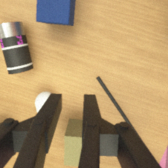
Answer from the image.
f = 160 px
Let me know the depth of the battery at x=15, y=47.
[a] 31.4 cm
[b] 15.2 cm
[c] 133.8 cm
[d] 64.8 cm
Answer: b
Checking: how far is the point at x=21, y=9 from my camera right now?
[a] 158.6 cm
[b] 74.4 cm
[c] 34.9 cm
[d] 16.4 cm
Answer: d
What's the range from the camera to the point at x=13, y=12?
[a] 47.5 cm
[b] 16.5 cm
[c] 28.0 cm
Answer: b
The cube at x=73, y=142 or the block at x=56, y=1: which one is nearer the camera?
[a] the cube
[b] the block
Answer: b
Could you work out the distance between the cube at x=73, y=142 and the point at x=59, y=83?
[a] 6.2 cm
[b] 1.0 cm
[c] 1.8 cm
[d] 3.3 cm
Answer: a
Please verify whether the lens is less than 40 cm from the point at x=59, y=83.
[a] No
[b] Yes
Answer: b
